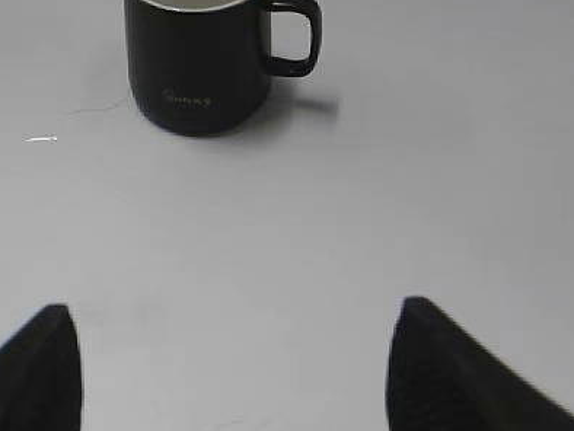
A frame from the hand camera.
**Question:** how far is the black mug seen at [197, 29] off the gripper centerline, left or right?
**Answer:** 0.7 inches to the left.

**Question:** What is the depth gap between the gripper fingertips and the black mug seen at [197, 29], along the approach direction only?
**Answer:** It's 10.9 inches.

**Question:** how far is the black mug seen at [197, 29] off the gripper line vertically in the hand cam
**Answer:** Nudge it 0.2 inches up.

